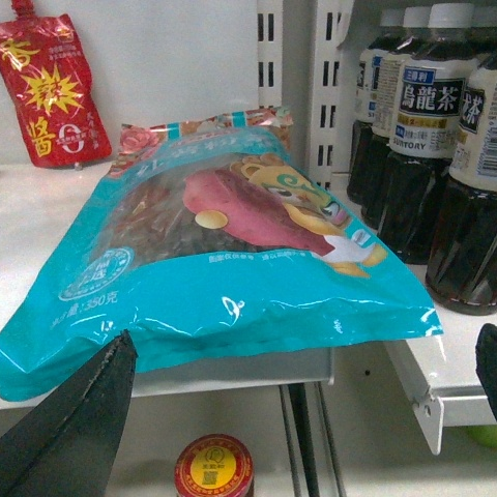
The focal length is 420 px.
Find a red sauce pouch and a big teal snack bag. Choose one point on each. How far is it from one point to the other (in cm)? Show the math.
Red sauce pouch: pixel (48, 87), depth ≈ 45.0 cm
Big teal snack bag: pixel (227, 281), depth ≈ 20.3 cm
Gap across the image ≈ 29.4 cm
Depth gap = 45.0 - 20.3 = 24.7 cm
Straight-line distance = sqrt(gap across the image^2 + depth gap^2) = sqrt(29.4^2 + 24.7^2) = 38.4 cm
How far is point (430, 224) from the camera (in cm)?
36.4
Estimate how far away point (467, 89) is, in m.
0.275
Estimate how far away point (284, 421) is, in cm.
52.8
